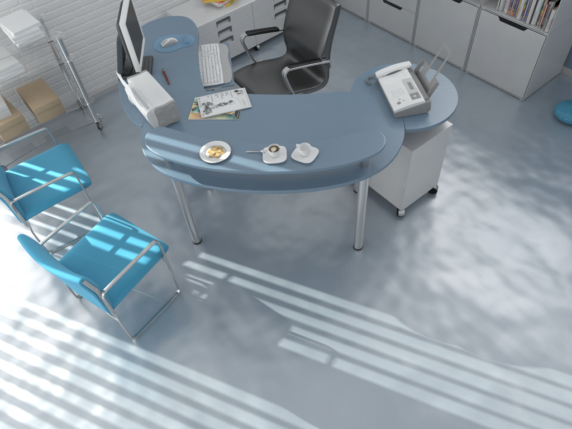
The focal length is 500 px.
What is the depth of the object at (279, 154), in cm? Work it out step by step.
Edge pixels: (262, 154), (286, 154)
Actual size: about 12.1 cm
Size in the image = 286 - 262 = 24 px
Distance = focal length * actual size / size in the image = 500 * 12.1 / 24 = 252.1 cm
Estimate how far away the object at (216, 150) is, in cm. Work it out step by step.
Edge pixels: (199, 152), (230, 152)
Actual size: about 15.8 cm
Size in the image = 230 - 199 = 31 px
Distance = focal length * actual size / size in the image = 500 * 15.8 / 31 = 254.8 cm
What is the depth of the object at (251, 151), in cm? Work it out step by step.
Edge pixels: (246, 153), (267, 150)
Actual size: about 10.3 cm
Size in the image = sqrt((267 - 246)^2 + (153 - 150)^2) = 21 px
Distance = focal length * actual size / size in the image = 500 * 10.3 / 21 = 245.2 cm
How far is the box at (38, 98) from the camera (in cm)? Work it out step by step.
Edge pixels: (28, 83), (54, 117)
Actual size: about 32.5 cm
Size in the image = sqrt((54 - 28)^2 + (117 - 83)^2) = 43 px
Distance = focal length * actual size / size in the image = 500 * 32.5 / 43 = 377.9 cm
